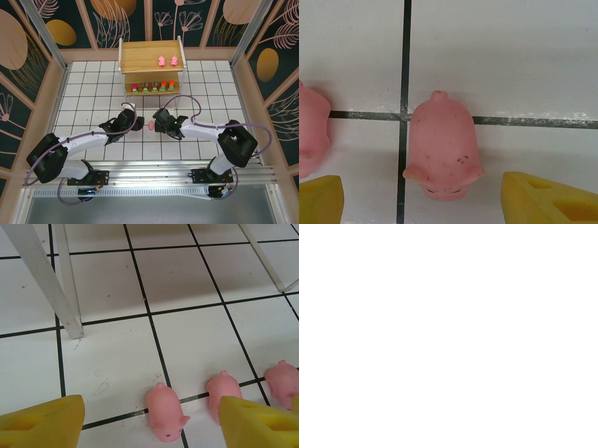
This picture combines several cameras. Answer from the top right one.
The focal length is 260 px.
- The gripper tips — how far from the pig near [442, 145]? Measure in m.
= 0.021
